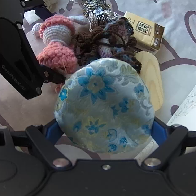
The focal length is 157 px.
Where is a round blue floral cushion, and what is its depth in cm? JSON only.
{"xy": [104, 108], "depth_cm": 11.3}
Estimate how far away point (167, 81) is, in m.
0.244
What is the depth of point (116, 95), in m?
0.111
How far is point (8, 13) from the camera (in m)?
0.128
